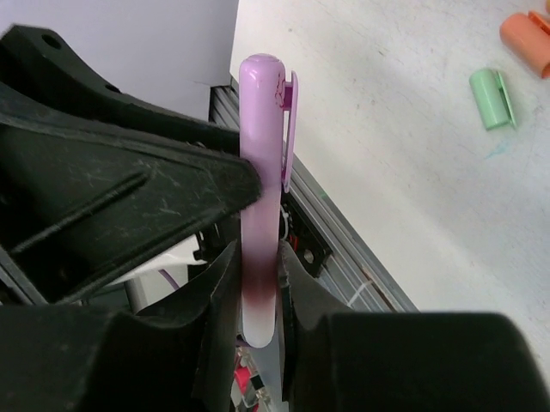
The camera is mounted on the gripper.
How much further away from here is pixel (305, 252) than pixel (21, 162), in inches? 14.7 inches
How much further away from here is pixel (439, 281) than pixel (208, 205), in inches? 7.8 inches
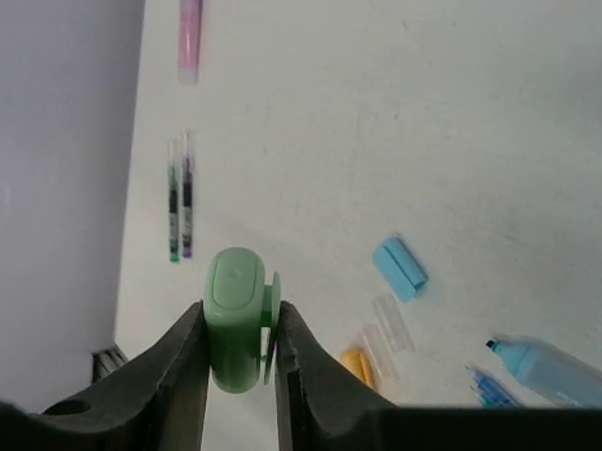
How much further away from here is pixel (118, 184) than pixel (379, 133), in inches? 13.9 inches
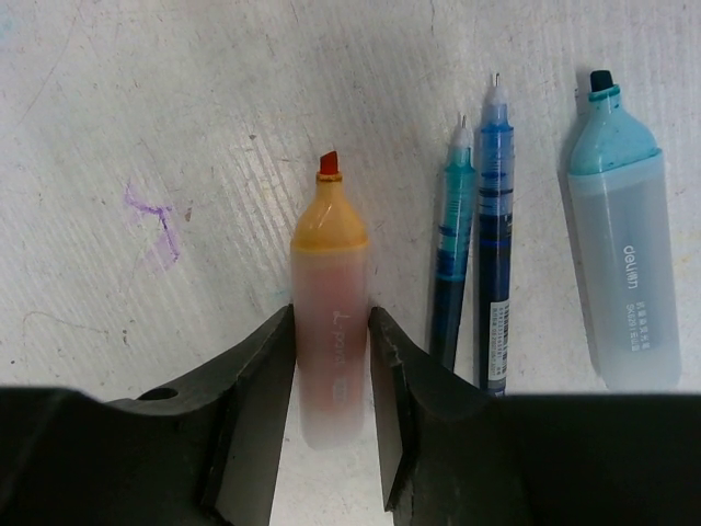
How much further away from here is pixel (477, 72) than pixel (264, 476), in inches? 0.8 inches
